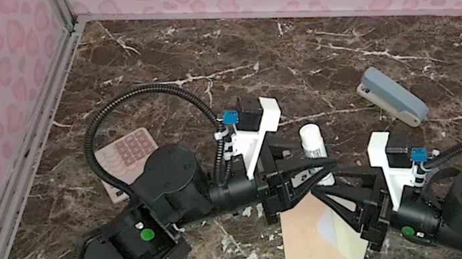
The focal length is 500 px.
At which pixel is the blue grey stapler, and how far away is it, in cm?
(381, 89), 102.6 cm
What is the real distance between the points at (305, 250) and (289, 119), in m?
0.271
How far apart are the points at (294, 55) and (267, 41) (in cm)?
7.7
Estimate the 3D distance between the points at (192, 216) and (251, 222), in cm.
34.4
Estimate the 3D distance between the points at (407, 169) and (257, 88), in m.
0.575
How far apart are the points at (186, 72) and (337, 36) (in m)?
0.365
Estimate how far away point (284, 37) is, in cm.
119.1
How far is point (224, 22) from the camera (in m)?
1.230
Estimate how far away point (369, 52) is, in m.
1.160
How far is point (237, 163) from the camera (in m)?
0.588
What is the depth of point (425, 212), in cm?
59.0
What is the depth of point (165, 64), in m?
1.143
